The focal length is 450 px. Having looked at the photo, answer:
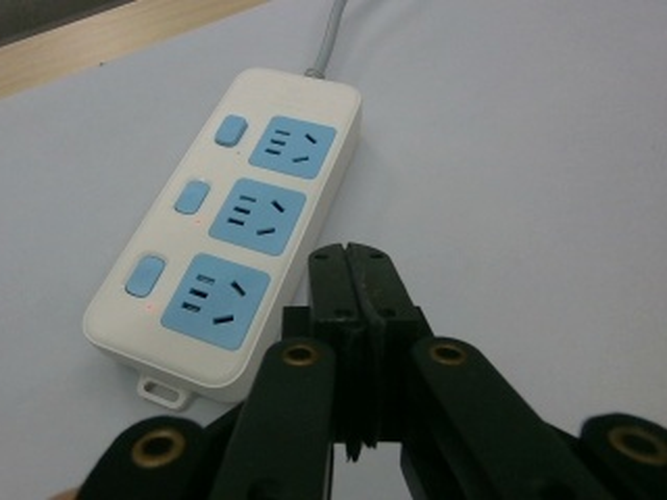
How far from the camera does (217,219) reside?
19.5 cm

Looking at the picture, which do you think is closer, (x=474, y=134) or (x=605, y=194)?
(x=605, y=194)

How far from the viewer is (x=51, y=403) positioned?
184 mm

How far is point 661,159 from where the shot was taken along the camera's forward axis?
252mm

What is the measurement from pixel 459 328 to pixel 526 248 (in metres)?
0.055

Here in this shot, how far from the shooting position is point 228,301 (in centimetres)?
17.5

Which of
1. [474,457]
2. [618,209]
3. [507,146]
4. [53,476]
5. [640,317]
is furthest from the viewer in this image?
[507,146]

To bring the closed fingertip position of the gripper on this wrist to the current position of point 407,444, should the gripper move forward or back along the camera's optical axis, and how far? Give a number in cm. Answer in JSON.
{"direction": "back", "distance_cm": 3.6}

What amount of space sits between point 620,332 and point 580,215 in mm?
61

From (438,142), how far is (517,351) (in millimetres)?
121

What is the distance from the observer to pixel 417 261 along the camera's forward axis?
8.63 inches

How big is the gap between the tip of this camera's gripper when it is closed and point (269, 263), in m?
0.076

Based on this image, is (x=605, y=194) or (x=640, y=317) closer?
(x=640, y=317)

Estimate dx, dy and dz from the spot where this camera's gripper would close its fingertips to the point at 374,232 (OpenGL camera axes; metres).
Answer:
(0.017, 0.016, -0.114)

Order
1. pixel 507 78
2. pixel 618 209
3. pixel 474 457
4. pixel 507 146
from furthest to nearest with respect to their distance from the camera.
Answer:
pixel 507 78 > pixel 507 146 > pixel 618 209 > pixel 474 457

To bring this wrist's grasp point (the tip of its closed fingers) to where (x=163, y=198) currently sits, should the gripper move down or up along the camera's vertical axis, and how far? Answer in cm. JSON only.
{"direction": "up", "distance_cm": 3.1}

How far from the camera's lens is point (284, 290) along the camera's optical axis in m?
0.185

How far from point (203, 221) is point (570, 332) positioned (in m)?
0.167

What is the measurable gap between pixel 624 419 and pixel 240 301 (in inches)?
5.35

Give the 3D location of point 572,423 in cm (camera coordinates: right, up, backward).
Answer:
(9.4, -6.9, -18.2)

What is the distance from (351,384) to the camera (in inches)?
3.21

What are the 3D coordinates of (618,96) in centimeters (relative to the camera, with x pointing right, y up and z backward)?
(16.8, 9.1, -27.6)

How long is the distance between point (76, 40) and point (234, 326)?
315 mm

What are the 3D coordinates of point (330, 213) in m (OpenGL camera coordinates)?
(-0.002, 0.019, -0.233)

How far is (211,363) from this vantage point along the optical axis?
0.163 m

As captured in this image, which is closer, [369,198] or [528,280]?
[528,280]

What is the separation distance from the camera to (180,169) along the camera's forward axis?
8.27 inches
